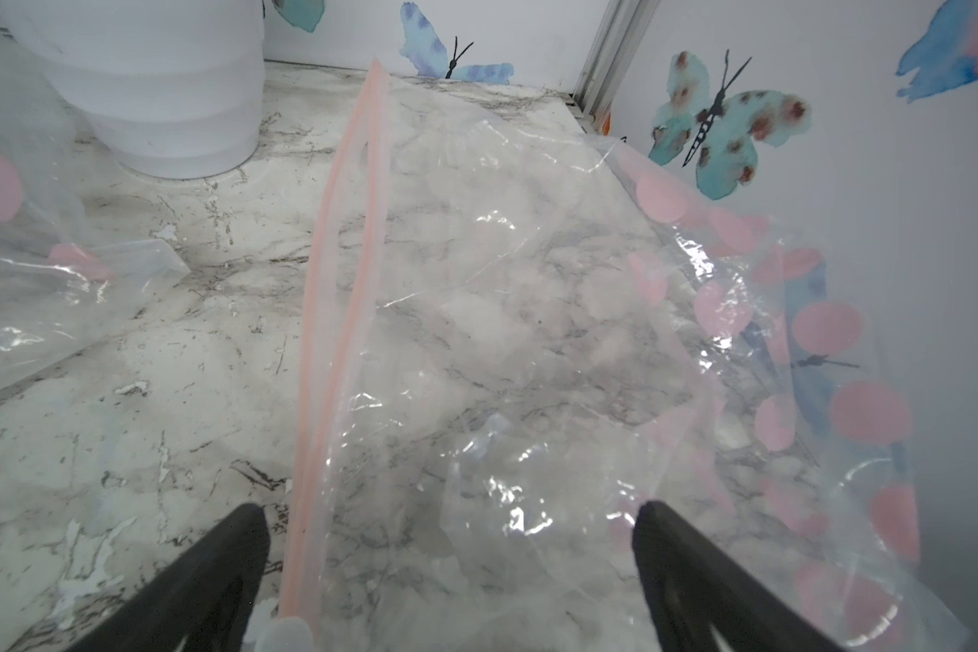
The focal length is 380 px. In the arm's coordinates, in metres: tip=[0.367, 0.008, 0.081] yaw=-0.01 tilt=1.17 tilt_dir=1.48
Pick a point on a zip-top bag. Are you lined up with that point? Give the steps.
Zip-top bag: at (482, 277)
Going straight down, the gripper lands at: (409, 571)
Gap right in the image ≈ 0.038 m
Gap up in the image ≈ 0.148 m
Image right, in the arm's axes = (cos(yaw), sin(yaw)) = (cos(-0.01), sin(-0.01)) = (1.000, -0.010)
Image up, in the arm's axes = (-sin(yaw), cos(yaw)) = (0.010, 1.000)
Move = gap right * image right + gap up * image up = 0.038 * (1.000, -0.010) + 0.148 * (0.010, 1.000) = (0.039, 0.148) m
Target = tip + move = (0.367, 0.008) + (0.039, 0.148) = (0.406, 0.156) m
Distance to move = sqrt(0.039^2 + 0.148^2) = 0.153 m
Lined up (within 0.02 m)? 0.153 >= 0.02, so no
